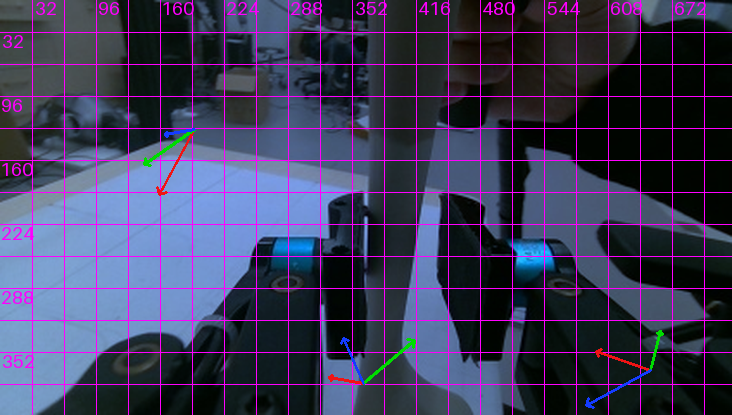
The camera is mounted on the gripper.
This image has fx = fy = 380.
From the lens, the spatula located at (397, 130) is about 80mm away.
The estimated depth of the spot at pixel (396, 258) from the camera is 102mm.
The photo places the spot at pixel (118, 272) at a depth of 341mm.
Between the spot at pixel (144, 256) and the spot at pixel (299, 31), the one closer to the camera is the spot at pixel (144, 256).
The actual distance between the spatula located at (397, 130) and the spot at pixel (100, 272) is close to 366mm.
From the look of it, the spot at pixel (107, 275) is 335mm from the camera.
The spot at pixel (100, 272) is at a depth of 339mm.
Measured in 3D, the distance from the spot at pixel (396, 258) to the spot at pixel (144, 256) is 348mm.
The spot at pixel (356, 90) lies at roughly 3819mm from the camera.
